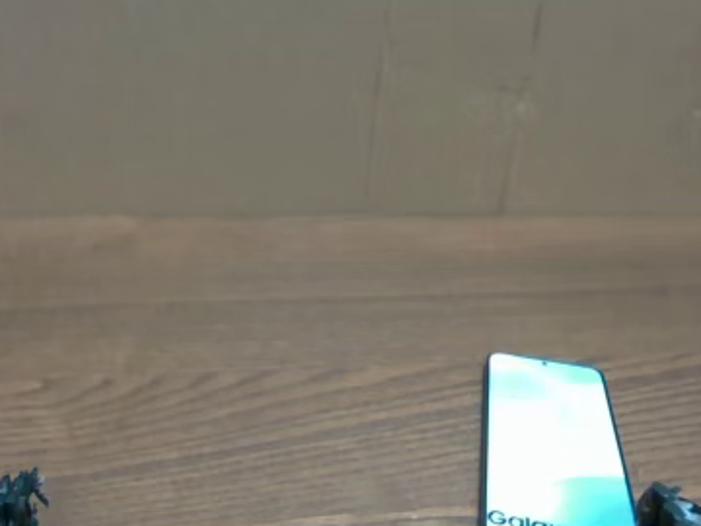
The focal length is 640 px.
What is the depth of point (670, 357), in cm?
44.7
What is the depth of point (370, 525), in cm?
30.3
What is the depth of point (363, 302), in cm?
48.0
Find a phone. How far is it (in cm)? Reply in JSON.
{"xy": [557, 493], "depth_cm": 31.6}
